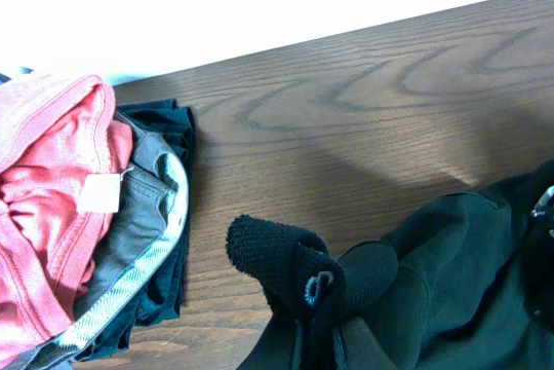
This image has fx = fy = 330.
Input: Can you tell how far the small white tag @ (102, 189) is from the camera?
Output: 27.9 cm
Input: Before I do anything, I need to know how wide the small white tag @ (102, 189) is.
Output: 3.3 cm
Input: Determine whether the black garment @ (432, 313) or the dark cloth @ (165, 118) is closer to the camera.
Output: The black garment
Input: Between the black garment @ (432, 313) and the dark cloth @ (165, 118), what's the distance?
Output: 35.8 cm
